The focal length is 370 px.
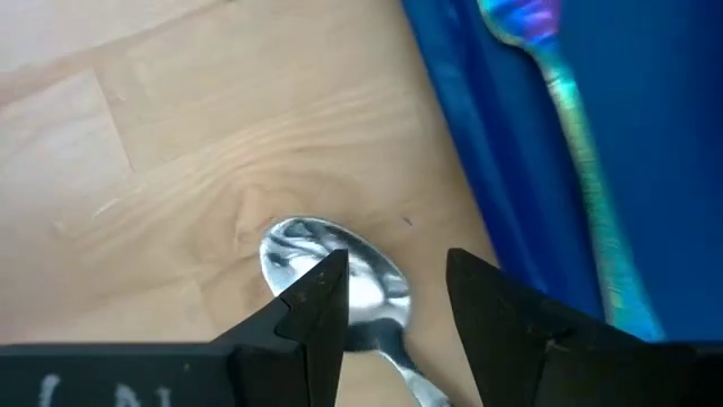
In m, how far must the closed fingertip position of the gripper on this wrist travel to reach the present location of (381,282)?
0.030

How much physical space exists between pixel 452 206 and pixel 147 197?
12.1cm

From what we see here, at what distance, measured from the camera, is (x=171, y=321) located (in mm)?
152

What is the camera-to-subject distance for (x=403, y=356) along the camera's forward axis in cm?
14.0

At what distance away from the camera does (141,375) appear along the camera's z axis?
35mm

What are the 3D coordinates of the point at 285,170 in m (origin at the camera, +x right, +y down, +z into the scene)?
(-0.030, -0.014, 0.139)

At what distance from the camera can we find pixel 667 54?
0.387 feet

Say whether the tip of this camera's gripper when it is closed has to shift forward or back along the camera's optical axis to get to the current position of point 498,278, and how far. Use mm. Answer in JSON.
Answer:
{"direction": "back", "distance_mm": 26}

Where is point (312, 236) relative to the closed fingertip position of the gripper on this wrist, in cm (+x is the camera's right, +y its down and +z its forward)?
(-3.0, -0.8, 3.0)

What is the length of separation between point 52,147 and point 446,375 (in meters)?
0.185

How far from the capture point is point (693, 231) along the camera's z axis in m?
0.122

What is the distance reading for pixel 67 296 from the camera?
0.514ft

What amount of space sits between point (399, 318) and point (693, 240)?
4.10 inches

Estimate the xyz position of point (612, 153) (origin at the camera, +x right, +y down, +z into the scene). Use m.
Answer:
(0.084, -0.018, 0.123)

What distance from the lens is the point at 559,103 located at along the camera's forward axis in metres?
0.122

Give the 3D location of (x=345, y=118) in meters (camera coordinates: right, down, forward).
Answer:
(-0.007, -0.033, 0.135)

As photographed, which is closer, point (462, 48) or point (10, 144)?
point (462, 48)

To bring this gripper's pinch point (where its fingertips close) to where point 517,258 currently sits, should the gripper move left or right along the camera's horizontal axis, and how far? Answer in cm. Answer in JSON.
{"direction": "right", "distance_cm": 4.4}

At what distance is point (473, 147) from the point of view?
125 millimetres

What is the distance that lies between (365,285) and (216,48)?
0.106 meters

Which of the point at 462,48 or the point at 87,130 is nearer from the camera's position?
the point at 462,48

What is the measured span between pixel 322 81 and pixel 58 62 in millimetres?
110

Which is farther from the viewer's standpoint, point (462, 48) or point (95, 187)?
point (95, 187)

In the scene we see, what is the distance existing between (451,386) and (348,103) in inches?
4.48

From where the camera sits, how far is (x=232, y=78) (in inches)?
5.44
